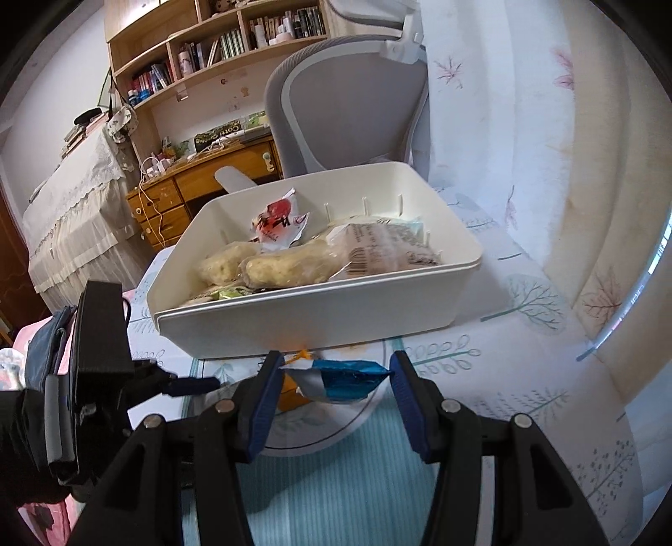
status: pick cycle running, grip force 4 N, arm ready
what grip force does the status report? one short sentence The reported grip force is 4 N.
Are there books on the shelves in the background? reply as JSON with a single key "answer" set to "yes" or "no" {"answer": "yes"}
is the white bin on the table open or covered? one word Open
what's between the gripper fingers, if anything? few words a shiny blue and silver packet
Based on this photo, what's the distance between the surface at (397,73) and the blue packet at (340,378) in centimeters? Reply in plain English. Measured in 3D, the distance from the surface at (397,73) to the blue packet at (340,378) is 62.4 cm.
